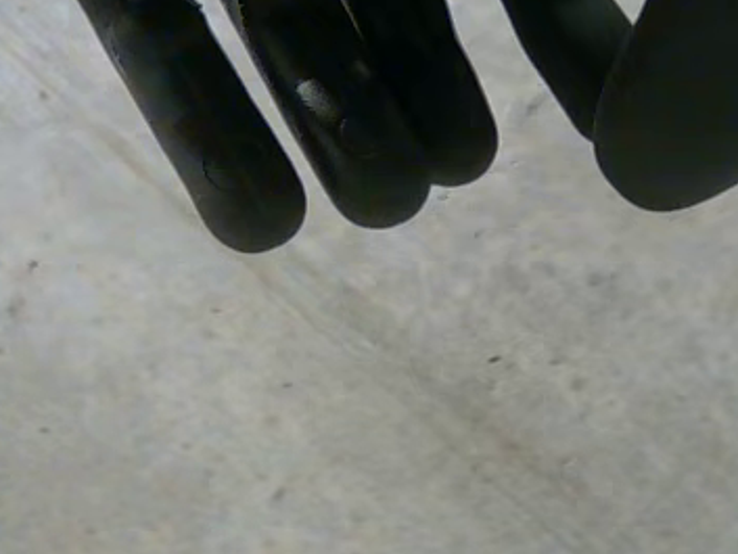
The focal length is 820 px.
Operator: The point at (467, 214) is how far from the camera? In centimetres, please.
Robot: 79.8 centimetres
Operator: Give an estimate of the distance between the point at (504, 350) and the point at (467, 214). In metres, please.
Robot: 0.140 metres
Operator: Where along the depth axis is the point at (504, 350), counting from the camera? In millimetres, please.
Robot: 753 millimetres
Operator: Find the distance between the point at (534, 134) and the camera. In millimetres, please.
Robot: 831 millimetres
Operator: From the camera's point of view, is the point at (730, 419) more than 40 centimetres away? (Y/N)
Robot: Y
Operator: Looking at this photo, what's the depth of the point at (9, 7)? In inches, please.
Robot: 34.3 inches
